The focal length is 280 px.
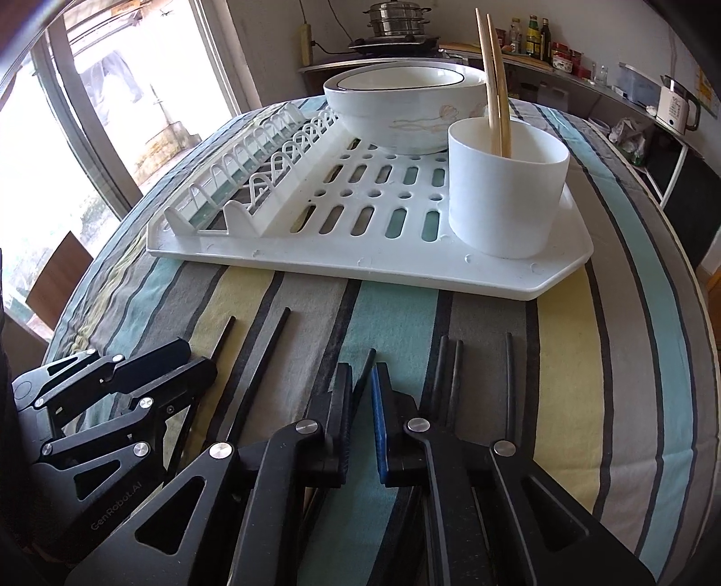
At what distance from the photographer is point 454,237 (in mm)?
155

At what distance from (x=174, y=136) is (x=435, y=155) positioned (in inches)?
155.53

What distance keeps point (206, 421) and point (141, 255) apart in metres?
0.221

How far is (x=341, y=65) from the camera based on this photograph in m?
0.856

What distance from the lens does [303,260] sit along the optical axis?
16.1 centimetres

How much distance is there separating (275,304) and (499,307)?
12.9 centimetres

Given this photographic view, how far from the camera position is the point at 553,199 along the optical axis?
0.105 m

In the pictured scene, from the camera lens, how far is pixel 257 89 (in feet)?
2.742

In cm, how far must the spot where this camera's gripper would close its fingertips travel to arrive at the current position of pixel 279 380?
4.2

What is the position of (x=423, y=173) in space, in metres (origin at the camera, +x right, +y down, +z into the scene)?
(0.053, -0.105, 0.206)

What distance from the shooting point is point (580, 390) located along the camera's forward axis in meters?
0.103

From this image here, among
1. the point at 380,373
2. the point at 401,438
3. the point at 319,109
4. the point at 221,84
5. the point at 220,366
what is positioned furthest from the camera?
the point at 221,84

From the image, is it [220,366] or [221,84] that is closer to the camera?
[220,366]

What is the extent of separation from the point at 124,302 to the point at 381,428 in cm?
26.1

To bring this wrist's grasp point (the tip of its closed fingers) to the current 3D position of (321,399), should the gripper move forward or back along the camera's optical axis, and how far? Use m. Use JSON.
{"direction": "back", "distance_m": 0.029}

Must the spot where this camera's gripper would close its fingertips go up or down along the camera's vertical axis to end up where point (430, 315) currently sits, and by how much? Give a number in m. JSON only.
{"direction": "up", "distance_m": 0.030}

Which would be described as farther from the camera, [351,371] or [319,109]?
[319,109]

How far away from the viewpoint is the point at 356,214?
0.609 feet

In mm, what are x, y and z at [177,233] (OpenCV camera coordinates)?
(-164, -63, 208)

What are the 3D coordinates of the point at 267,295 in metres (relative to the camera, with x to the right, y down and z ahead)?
(-0.056, -0.004, 0.167)

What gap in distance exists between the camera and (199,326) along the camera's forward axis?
163 millimetres

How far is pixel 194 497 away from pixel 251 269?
155 millimetres

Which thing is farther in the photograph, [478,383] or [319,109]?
[319,109]

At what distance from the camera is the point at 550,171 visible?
3.59 inches

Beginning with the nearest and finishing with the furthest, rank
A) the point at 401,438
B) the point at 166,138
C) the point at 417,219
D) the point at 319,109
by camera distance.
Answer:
the point at 401,438 < the point at 417,219 < the point at 319,109 < the point at 166,138

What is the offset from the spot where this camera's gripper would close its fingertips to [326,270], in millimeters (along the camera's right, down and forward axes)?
(-19, -54, 24)

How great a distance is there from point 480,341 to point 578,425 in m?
0.072
